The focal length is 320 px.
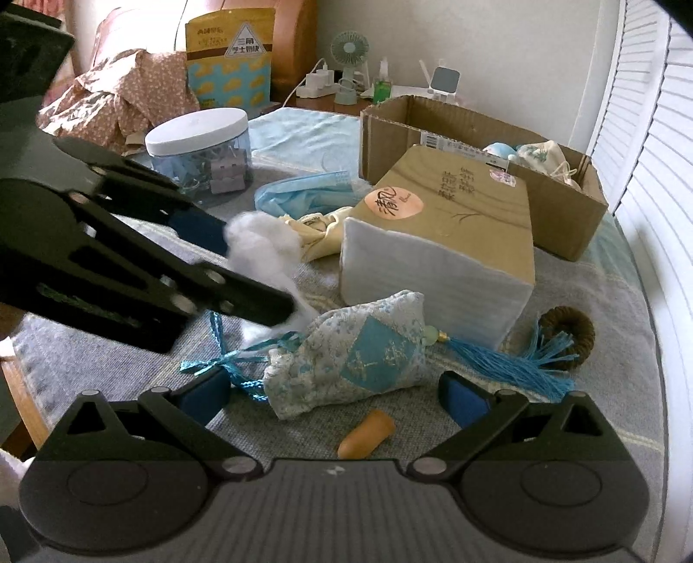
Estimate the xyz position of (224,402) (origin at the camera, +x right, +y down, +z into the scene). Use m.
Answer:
(-0.048, 0.045, 0.128)

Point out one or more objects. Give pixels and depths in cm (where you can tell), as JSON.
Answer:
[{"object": "brown ring", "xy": [563, 333]}, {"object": "fan", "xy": [348, 56], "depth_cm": 66.4}, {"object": "tassel", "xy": [494, 363], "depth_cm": 15.5}]

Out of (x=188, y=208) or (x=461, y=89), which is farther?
(x=461, y=89)

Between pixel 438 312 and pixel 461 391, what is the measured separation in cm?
5.6

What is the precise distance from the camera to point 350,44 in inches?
25.19

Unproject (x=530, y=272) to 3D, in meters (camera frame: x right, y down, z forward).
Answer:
(0.091, -0.011, 0.130)

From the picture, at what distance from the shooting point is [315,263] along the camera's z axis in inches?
8.34

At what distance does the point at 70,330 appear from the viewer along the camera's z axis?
6.59 inches

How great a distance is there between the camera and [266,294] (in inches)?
5.38

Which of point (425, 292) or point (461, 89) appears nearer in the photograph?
point (425, 292)

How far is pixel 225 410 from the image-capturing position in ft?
0.462

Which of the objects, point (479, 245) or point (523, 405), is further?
point (479, 245)

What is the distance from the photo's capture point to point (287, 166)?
326 millimetres

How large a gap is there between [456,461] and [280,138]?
42.4 centimetres

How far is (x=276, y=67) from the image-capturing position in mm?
768

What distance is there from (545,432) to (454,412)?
0.191 feet

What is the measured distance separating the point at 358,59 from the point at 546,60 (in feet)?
1.754

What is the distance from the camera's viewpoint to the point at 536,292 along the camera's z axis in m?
0.200
